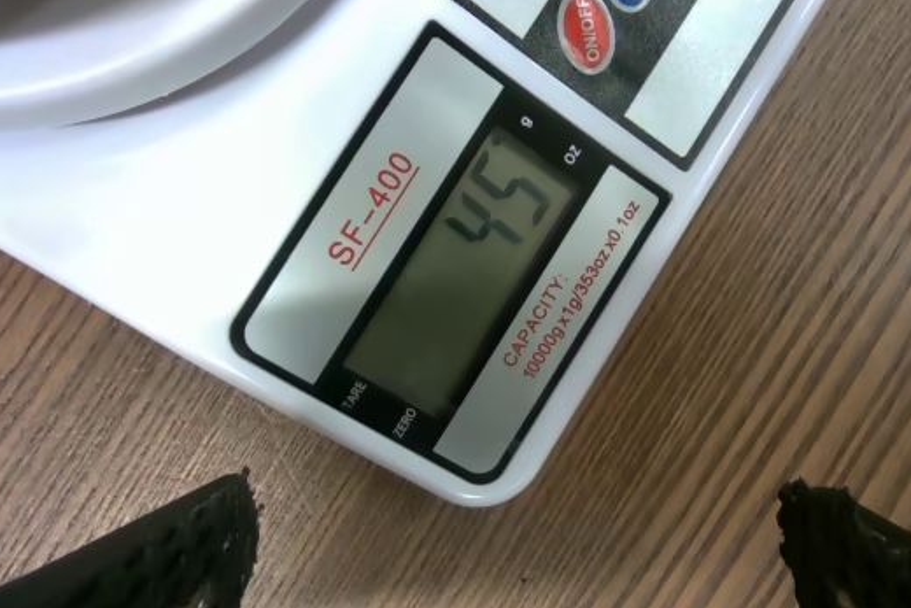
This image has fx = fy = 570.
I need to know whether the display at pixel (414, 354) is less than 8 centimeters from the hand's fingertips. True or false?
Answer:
True
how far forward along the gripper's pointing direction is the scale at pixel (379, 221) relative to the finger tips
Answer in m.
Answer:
0.027 meters
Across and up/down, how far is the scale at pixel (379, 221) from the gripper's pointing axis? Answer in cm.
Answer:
2.7 centimeters left; 4.2 centimeters up
